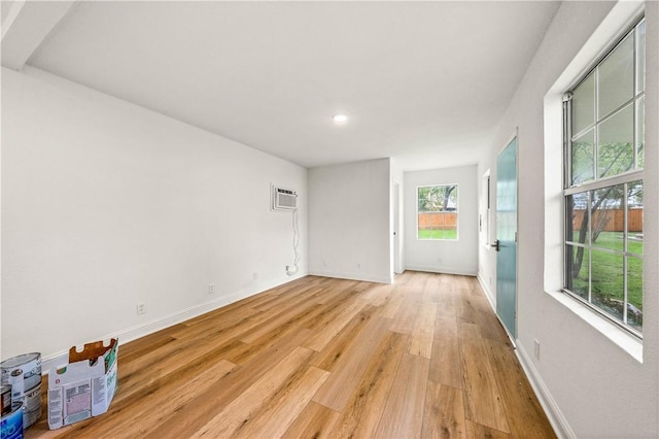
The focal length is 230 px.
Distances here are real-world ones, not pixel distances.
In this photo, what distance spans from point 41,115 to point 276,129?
6.76 ft

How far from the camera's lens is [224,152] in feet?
11.1

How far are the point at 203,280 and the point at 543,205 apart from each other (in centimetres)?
356

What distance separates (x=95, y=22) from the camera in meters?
1.44

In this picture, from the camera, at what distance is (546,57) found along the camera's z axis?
153cm

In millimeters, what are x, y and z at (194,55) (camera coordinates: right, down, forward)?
(-1000, -1213, 1716)

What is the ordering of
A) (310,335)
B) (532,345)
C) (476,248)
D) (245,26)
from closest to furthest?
1. (245,26)
2. (532,345)
3. (310,335)
4. (476,248)

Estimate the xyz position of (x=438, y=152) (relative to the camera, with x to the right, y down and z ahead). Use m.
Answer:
(1.94, -1.20, 4.15)

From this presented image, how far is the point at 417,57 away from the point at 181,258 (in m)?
3.16

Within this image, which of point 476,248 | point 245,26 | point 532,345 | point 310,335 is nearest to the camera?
point 245,26

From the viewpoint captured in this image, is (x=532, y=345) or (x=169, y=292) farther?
(x=169, y=292)

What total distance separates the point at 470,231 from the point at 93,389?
5.97 meters

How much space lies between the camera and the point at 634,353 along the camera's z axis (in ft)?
2.72

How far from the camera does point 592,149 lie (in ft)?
4.13

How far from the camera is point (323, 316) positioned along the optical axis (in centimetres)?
295

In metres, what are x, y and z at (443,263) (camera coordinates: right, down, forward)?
(2.65, 1.02, 5.40)

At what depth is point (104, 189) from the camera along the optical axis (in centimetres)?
221

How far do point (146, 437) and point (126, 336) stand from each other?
1.40m

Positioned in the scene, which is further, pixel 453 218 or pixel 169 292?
pixel 453 218

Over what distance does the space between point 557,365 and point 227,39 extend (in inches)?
114

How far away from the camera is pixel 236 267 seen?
3533 mm

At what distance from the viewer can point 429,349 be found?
86.1 inches

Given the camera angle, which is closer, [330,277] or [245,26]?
[245,26]
